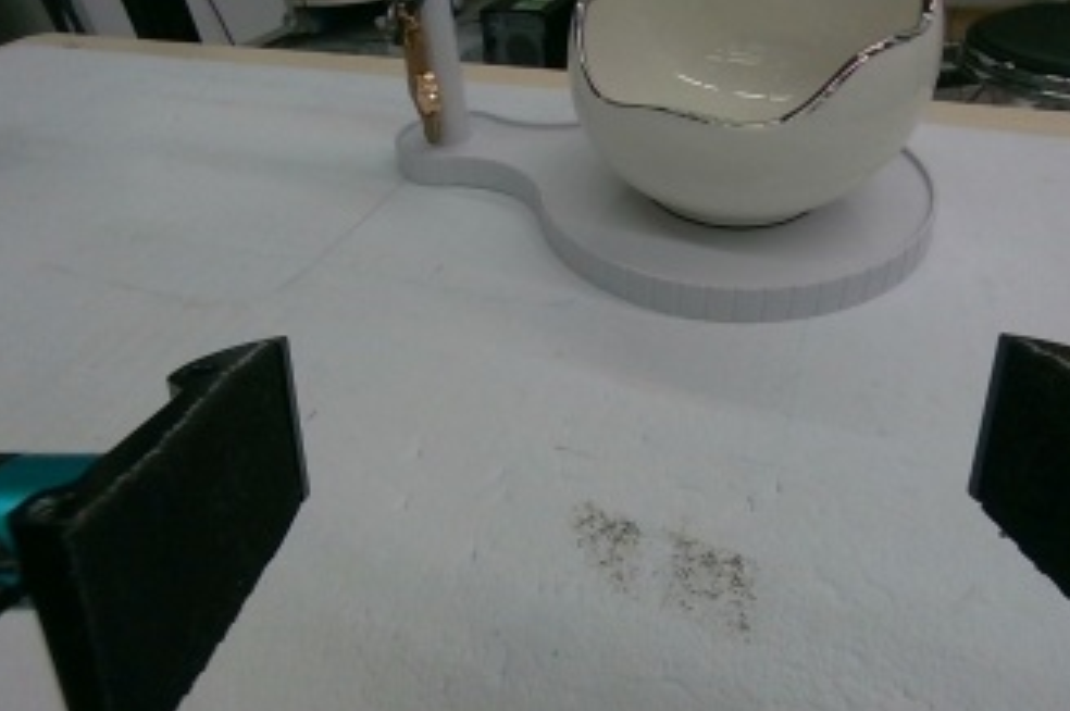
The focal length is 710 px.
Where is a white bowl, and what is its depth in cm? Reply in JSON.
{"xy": [755, 50], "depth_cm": 30.6}
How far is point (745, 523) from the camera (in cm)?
19.4
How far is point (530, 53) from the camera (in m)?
1.600
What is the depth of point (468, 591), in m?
0.184
